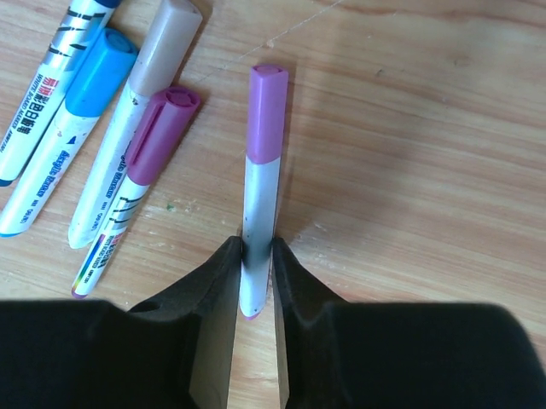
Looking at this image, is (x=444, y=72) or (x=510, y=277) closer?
(x=444, y=72)

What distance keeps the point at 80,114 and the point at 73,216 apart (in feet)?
0.179

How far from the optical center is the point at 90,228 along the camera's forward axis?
0.148 m

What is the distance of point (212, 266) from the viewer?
10.6 centimetres

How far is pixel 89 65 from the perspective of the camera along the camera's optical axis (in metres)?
0.105

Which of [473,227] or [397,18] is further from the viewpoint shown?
[473,227]

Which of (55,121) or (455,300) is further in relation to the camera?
(455,300)

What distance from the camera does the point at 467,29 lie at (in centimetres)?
9.2

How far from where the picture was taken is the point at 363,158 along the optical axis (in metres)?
0.120

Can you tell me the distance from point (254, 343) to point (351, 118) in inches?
5.86

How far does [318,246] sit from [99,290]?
0.133 meters

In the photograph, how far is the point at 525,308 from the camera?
0.151 m

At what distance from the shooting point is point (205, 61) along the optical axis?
0.354 ft

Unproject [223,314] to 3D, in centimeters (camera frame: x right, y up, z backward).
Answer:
(-1.3, -3.1, -9.0)

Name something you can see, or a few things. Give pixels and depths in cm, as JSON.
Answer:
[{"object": "beige cap", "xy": [168, 38], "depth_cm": 9.7}, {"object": "magenta cap", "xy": [162, 132], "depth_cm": 11.4}, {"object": "lilac cap", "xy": [267, 111], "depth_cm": 10.4}, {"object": "blue cap", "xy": [98, 72], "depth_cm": 10.5}, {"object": "wooden table", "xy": [426, 170], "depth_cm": 11.9}]

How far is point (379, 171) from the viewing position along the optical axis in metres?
0.122

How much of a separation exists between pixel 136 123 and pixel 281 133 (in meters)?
0.050

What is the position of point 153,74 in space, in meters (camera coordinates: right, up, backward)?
(-0.037, 0.040, -0.103)
